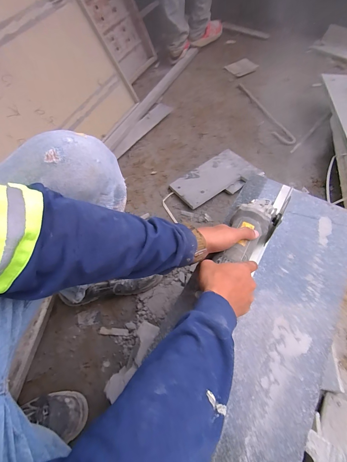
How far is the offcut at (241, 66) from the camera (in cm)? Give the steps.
Edge pixels: (223, 68), (258, 65)
Actual size ≈ 18.2 cm
Size in the image = √((258 - 223)² + (68 - 65)²) = 35 px
Focal length ≈ 240 px
Depth = focal length × actual size / size in the image = 240 × 18.2 / 35 = 124.8 cm
